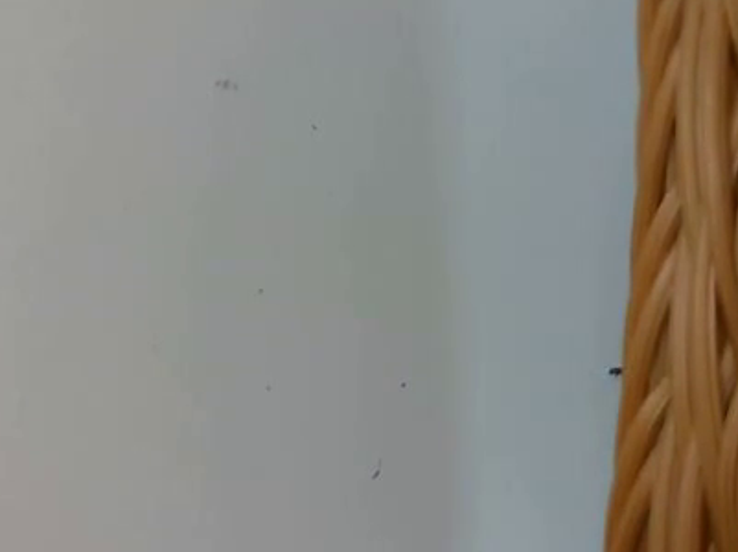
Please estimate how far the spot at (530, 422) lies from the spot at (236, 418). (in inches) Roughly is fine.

4 in

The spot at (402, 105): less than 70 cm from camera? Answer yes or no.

yes

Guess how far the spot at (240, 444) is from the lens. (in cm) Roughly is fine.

30 cm

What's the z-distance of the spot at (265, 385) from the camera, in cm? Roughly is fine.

30 cm

